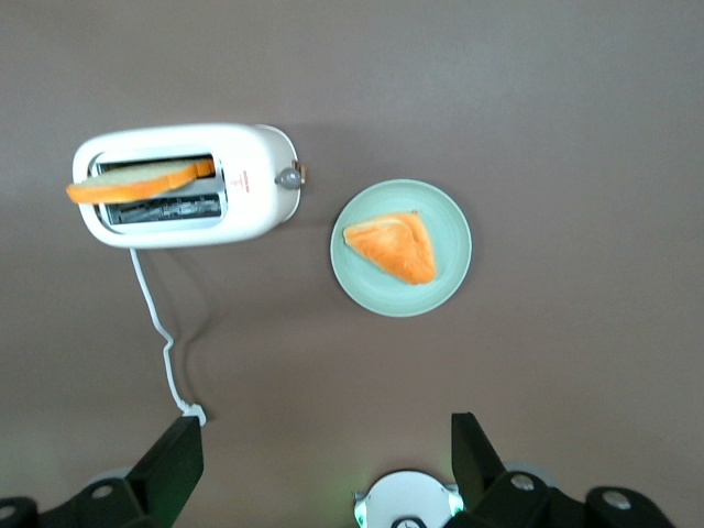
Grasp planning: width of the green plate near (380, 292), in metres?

Something like 0.20 metres.

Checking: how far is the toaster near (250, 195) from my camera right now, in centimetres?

It's roughly 45 centimetres from the lens.

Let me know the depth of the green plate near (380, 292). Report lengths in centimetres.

The camera is 63 centimetres from the green plate near (380, 292).

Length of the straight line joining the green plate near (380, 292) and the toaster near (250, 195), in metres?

The distance is about 0.26 metres.

